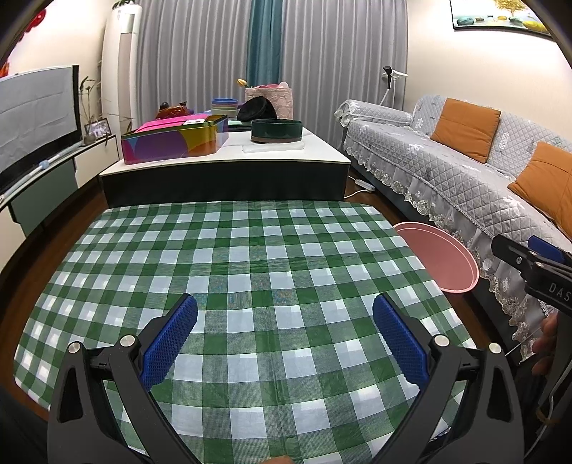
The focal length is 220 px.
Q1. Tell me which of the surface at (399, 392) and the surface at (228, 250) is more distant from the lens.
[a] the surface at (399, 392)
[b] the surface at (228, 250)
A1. b

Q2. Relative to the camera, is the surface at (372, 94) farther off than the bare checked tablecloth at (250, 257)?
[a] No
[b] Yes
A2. b

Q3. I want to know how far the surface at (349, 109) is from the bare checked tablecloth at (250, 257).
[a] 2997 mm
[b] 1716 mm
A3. b

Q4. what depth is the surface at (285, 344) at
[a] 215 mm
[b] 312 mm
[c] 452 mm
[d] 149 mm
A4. a

